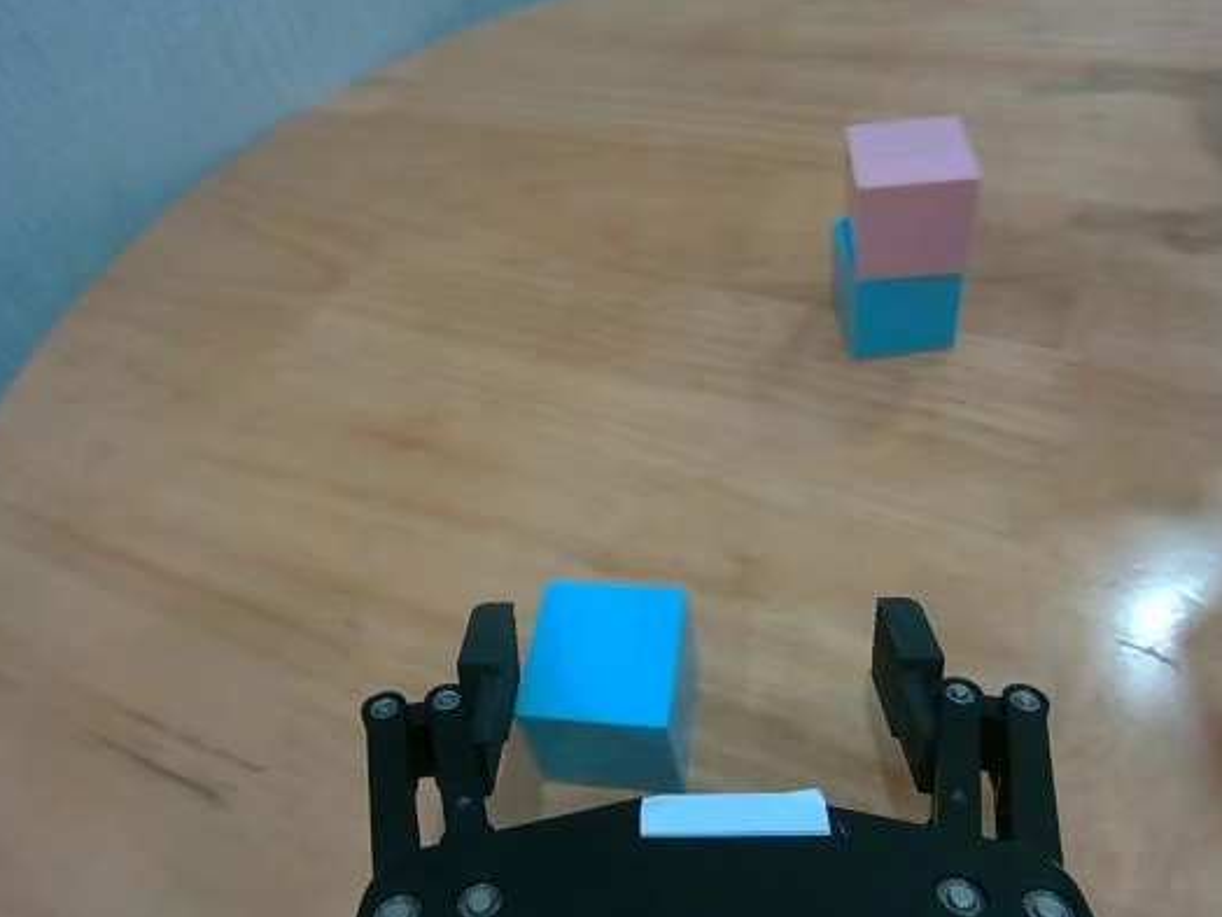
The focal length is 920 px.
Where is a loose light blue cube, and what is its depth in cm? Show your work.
Location: (598, 682)
Edge pixels: (599, 785), (610, 582)
Size in the image = sqrt((610 - 599)^2 + (785 - 582)^2) = 203 px
Actual size ≈ 4.1 cm
Depth = focal length * actual size / size in the image = 920 * 4.1 / 203 = 18.6 cm
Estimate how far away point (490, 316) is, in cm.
30.5
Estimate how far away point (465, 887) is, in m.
0.101
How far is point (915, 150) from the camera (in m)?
0.232
